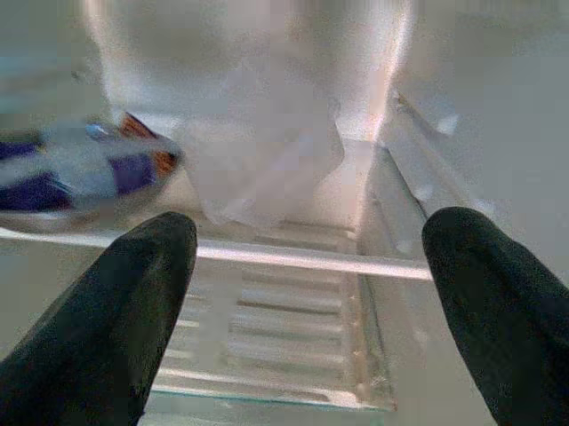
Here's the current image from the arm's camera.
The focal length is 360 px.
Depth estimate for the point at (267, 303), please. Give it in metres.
0.394 m
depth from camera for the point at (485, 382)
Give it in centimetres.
7.3 cm
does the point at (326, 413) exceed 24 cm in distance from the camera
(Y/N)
Y
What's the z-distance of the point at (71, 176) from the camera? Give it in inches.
9.2 in
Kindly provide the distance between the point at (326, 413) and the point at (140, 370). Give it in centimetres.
29.7 cm
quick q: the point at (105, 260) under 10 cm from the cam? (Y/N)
Y
